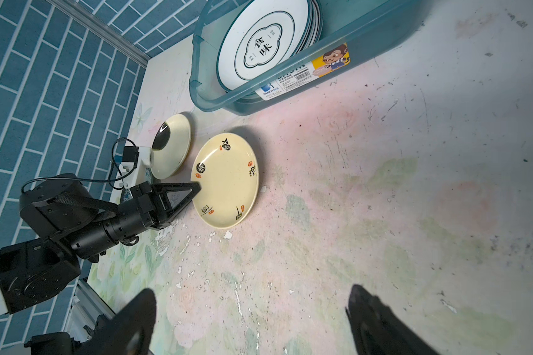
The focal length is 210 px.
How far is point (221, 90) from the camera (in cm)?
38.7
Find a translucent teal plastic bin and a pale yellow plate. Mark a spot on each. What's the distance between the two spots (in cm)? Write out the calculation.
Translucent teal plastic bin: at (372, 14), depth ≈ 20.5 cm
Pale yellow plate: at (225, 173), depth ≈ 38.6 cm
Difference in the image plane ≈ 21.6 cm
Depth difference = 38.6 − 20.5 = 18.1 cm
Straight-line distance = √(difference in the image plane² + depth difference²) = √(21.6² + 18.1²) = 28.2 cm
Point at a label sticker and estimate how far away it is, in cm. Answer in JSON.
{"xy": [335, 59], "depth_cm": 26.2}
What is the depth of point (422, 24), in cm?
25.1
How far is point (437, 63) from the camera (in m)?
0.23
